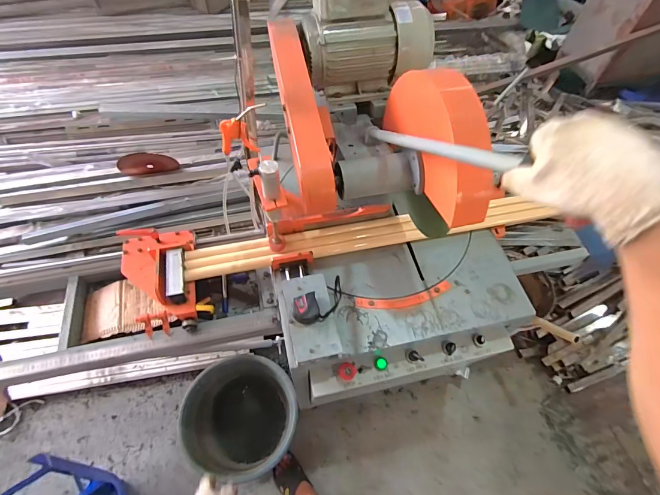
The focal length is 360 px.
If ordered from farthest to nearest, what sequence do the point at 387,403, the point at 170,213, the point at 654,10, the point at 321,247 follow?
the point at 654,10 > the point at 170,213 > the point at 387,403 > the point at 321,247

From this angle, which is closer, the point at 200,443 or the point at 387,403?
the point at 200,443

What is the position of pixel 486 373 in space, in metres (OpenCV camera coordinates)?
(0.671, 0.541, 1.554)

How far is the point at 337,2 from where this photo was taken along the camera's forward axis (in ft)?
2.786

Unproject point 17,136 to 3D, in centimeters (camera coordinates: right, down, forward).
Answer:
(-179.8, -64.0, 209.2)

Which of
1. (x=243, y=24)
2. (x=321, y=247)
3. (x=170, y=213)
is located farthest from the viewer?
(x=170, y=213)

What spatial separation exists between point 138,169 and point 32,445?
4.007ft

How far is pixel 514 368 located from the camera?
62.37 inches

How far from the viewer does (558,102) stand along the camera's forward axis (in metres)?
2.138

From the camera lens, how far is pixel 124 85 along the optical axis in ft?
7.271

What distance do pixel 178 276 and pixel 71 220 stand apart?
1.177 metres

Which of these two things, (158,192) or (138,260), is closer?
(138,260)

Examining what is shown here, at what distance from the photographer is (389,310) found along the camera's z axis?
893mm

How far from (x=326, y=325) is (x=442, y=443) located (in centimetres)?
93.6

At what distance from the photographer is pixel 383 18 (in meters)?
0.898

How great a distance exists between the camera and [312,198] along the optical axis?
0.730 m

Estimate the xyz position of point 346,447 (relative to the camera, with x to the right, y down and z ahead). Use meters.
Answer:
(0.063, 0.750, 1.360)

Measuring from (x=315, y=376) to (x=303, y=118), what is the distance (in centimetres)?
61.9

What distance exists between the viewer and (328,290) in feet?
2.984

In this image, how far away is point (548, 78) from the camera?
2327 mm

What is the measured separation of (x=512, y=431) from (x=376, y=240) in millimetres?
1129

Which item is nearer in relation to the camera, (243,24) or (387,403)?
(243,24)

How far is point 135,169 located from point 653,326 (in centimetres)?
199.9
